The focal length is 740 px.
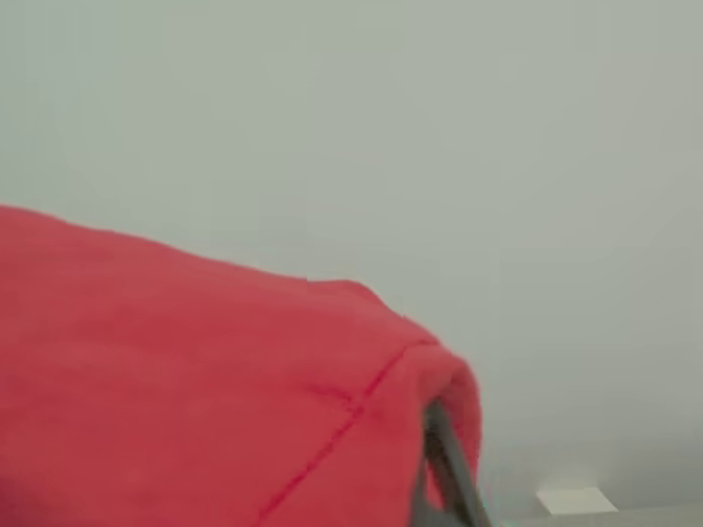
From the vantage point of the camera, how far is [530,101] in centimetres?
48.6

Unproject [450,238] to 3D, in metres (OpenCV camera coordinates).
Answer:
(0.068, -0.017, 0.514)

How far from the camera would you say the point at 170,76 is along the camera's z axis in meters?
0.426

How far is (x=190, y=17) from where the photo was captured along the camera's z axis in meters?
0.416

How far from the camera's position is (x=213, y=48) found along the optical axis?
16.74 inches

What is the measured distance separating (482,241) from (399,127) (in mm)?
105

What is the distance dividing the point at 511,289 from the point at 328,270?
0.142m

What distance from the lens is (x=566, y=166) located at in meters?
0.513

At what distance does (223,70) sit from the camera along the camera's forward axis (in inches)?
16.99

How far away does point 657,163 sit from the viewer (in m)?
0.531

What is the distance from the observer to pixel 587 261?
0.552 metres

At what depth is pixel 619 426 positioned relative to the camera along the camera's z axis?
2.111ft

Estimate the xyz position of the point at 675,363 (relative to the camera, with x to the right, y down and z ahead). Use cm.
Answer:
(28.4, 8.7, 62.6)

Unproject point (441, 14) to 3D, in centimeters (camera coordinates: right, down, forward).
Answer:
(5.3, -14.3, 44.9)

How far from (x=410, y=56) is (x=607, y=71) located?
5.36 inches
